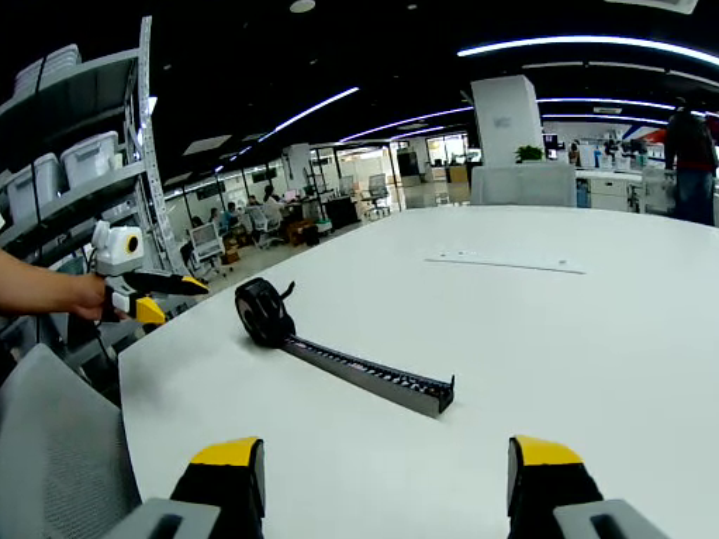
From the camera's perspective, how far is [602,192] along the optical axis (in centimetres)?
216.2

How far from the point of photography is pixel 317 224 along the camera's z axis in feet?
15.308

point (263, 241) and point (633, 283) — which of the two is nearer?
point (633, 283)

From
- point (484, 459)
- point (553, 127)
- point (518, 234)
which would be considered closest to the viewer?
point (484, 459)

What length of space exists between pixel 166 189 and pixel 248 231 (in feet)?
7.384

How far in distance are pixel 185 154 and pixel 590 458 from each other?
6.203 meters

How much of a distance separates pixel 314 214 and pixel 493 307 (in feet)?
15.968

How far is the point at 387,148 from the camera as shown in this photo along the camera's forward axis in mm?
5380

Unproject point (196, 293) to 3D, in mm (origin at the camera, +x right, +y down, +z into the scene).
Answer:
(-255, 31, 414)

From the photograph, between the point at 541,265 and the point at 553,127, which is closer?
the point at 541,265

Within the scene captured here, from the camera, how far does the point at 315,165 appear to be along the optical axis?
18.469ft

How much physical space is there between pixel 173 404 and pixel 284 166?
5886 mm

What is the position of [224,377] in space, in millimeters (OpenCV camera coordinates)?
(-172, 130, 327)

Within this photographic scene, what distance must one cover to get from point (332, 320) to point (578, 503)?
14.54 inches

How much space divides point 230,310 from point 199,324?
0.237 feet

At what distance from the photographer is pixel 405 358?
0.951 ft

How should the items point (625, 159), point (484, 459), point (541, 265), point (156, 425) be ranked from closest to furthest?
point (484, 459) → point (156, 425) → point (541, 265) → point (625, 159)

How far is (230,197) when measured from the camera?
5.502 m

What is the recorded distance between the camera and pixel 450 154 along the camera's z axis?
524.8cm

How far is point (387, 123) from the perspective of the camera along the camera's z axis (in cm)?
536.3

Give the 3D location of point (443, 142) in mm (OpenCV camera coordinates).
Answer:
(1567, -2493, 5248)

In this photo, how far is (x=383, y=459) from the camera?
179mm
